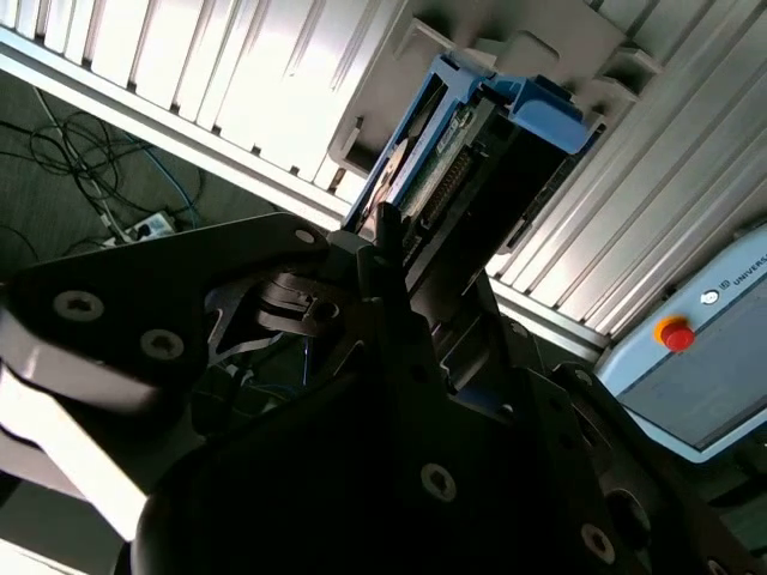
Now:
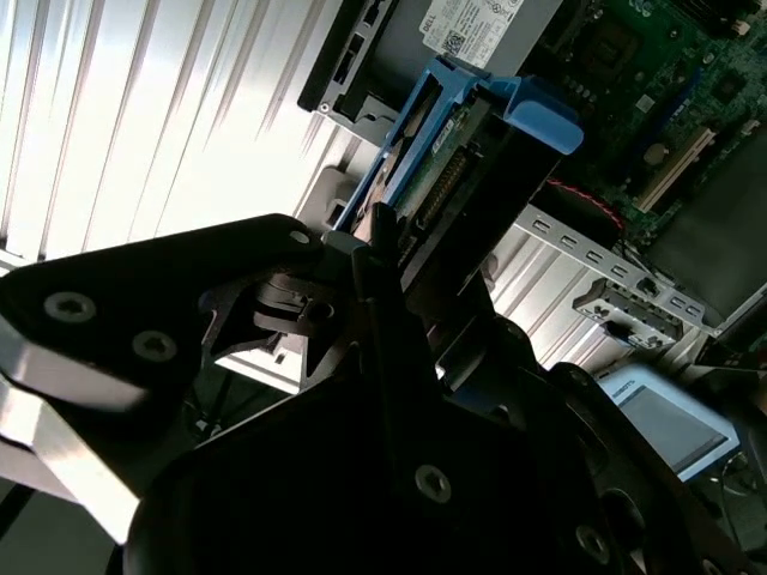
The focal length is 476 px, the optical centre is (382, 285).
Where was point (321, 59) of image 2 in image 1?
out of view
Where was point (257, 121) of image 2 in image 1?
out of view
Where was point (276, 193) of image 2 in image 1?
out of view
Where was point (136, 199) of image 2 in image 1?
out of view
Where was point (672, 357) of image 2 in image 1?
out of view
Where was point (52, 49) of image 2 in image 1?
out of view
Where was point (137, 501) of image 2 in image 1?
on the gripper
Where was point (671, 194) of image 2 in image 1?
out of view
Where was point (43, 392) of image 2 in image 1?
on the gripper
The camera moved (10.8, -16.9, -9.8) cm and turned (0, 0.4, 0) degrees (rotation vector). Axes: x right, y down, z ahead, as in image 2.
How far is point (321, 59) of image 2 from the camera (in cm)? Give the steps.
Same point in image 1: out of view, so can't triangulate
Estimated depth ~ 25.5 cm
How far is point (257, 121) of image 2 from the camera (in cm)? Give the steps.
Same point in image 1: out of view, so can't triangulate
Estimated depth ~ 43.5 cm
